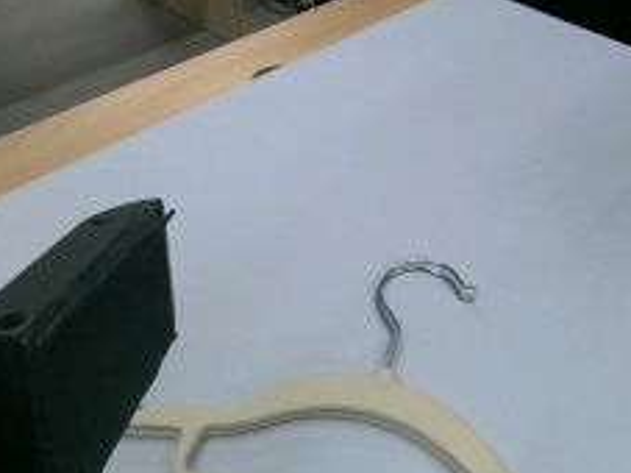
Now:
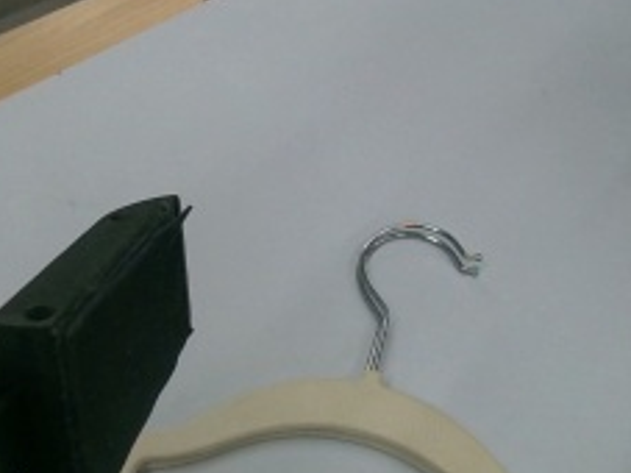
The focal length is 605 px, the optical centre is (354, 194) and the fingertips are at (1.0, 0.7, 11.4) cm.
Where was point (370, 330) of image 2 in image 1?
[385, 340]
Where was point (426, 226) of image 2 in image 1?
[431, 261]
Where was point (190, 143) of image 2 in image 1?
[236, 194]
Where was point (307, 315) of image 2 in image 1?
[333, 328]
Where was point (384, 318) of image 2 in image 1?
[396, 331]
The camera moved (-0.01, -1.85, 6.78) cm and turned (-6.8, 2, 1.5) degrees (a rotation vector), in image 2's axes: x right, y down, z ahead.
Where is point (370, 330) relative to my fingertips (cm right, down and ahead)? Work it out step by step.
Match in image 1: (385, 340)
Lens distortion: small
Without the rotation = (385, 340) rotated by (6.8, -2, -1.5) degrees = (366, 265)
Parallax in y = 265 − 330 = -65 px
Pixels from centre = 265 − 194 = 71 px
Depth = (focal length × move down − pixels from centre × move ahead) / parallax = (605 × (-1.85) − 71 × 6.78) / (-65) = (-1119.25 − 481.38) / (-65) = -1600.63 / (-65) = 24.6 cm
Right of the camera = (x − centre x) × depth / focal length = (370 − 354) × 24.6 / 605 = 0.7 cm
Down from the camera = (y − centre y) × depth / focal length = (330 − 194) × 24.6 / 605 = 5.5 cm
From the fingertips = (right, down, depth) − fingertips = (0.7, 5.5, 24.6) − (1.0, 0.7, 11.4) = (-0.3, 4.8, 13.2) cm
Between the fingers? no
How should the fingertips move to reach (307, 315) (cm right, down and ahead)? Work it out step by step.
Match in image 1: (333, 328)
Lens distortion: small
Without the rotation = (333, 328) rotated by (6.8, -2, -1.5) degrees = (315, 255)
Parallax in y = 255 − 315 = -60 px
Pixels from centre = 255 − 194 = 61 px
Depth = (focal length × move down − pixels from centre × move ahead) / parallax = (605 × (-1.85) − 61 × 6.78) / (-60) = (-1119.25 − 413.58) / (-60) = -1532.83 / (-60) = 25.5 cm
Right of the camera = (x − centre x) × depth / focal length = (307 − 354) × 25.5 / 605 = -2.0 cm
Down from the camera = (y − centre y) × depth / focal length = (315 − 194) × 25.5 / 605 = 5.1 cm
From the fingertips = (right, down, depth) − fingertips = (-2.0, 5.1, 25.5) − (1.0, 0.7, 11.4) = (-3.0, 4.4, 14.1) cm
Between the fingers? no
